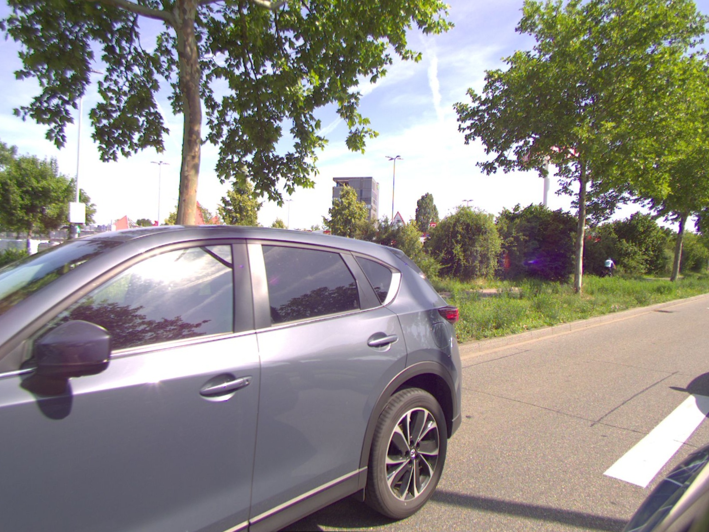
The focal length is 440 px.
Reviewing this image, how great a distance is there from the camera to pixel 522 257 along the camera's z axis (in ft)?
101

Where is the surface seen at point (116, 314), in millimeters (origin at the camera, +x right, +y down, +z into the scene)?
(-1608, 315, 2871)

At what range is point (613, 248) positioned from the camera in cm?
3963

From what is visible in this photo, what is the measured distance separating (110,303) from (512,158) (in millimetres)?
17628

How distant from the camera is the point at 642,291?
15.5 meters

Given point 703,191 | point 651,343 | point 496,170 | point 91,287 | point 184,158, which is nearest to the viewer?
point 91,287

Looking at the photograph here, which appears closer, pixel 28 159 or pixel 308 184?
pixel 308 184

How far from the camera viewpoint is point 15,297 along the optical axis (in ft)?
8.19

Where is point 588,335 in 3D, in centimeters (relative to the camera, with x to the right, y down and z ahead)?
(484, 139, 952)

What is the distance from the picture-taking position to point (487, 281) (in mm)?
25166

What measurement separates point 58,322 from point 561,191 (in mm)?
18351

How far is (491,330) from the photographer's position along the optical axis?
8.56m

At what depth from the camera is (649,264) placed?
47.2 m

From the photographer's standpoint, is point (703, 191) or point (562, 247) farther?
point (562, 247)

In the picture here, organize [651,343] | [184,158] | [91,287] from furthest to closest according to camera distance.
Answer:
[651,343] → [184,158] → [91,287]

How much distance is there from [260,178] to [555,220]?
25.0 metres

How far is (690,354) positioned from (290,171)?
7447 mm

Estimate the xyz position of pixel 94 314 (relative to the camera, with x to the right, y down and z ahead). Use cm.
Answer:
(-174, 31, 282)

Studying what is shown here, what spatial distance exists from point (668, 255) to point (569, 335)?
157 ft

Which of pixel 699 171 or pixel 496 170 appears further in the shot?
pixel 699 171

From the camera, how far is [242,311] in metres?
3.60

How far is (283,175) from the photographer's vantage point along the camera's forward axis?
8.61m

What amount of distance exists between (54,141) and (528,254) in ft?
94.9
